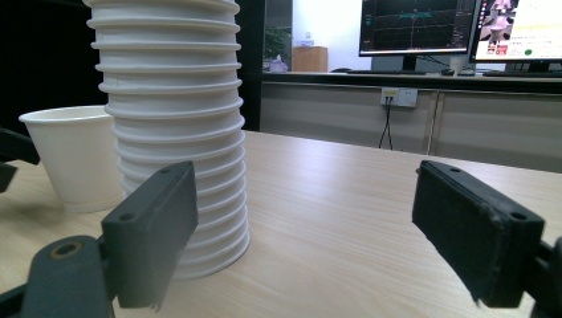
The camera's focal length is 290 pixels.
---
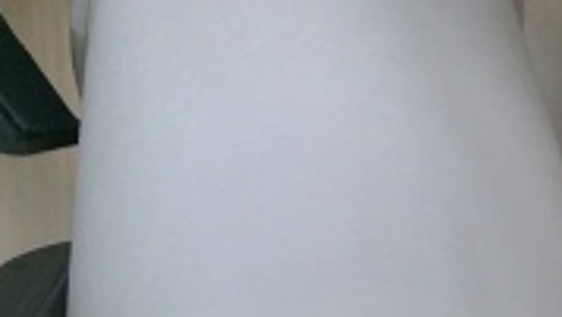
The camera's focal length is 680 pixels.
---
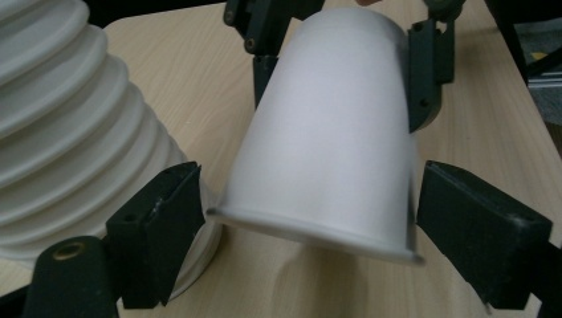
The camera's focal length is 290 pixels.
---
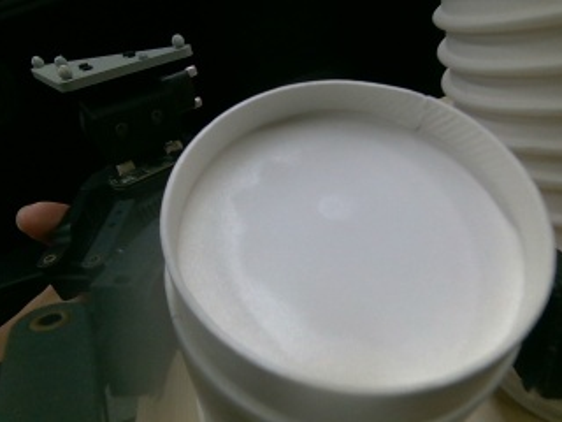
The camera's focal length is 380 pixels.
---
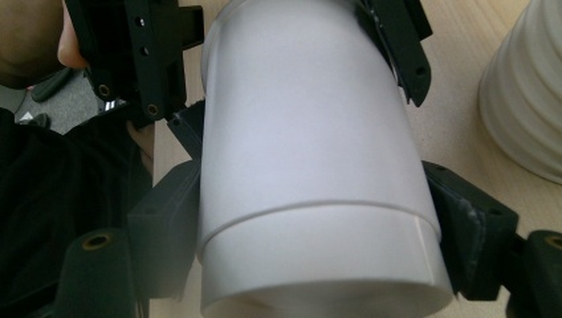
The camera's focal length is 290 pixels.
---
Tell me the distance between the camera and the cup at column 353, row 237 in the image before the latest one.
Around 0.079 m.
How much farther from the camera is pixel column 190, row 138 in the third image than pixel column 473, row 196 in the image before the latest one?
0.174 m.
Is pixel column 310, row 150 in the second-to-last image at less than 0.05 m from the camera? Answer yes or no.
No.
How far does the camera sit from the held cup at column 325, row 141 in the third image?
Around 0.093 m.
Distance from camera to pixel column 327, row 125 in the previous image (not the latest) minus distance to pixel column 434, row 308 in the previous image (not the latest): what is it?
Around 0.026 m.
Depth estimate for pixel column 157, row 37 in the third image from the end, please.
Around 0.440 m.
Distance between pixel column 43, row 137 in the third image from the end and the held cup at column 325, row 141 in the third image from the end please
Around 0.088 m.
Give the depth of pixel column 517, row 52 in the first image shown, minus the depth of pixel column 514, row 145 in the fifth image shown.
1.245 m.
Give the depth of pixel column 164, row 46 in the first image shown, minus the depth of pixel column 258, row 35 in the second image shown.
0.071 m.
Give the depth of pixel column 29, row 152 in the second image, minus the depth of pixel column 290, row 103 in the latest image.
0.042 m.
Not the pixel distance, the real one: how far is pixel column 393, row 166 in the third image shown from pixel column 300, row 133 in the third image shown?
Around 0.032 m.
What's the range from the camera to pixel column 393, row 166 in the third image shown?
Around 0.094 m.
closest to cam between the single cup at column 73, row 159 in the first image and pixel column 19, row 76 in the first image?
The single cup at column 73, row 159 in the first image.
